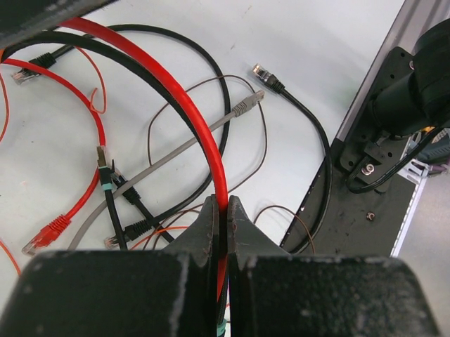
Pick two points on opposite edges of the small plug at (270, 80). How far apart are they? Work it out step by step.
Real size: about 4.2 cm
Endpoints: (255, 65), (281, 91)
Size in pixels = sqrt((281 - 255)^2 + (91 - 65)^2) = 37 px
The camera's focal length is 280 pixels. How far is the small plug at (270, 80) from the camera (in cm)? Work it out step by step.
Distance from the camera = focal length * real size / size in pixels = 280 * 4.2 / 37 = 31.8 cm
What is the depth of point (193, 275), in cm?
4.2
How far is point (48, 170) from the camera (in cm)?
26.3
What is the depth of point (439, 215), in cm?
33.6
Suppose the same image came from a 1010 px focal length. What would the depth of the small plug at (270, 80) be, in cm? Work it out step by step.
Distance from the camera = focal length * real size / size in pixels = 1010 * 4.2 / 37 = 114.6 cm
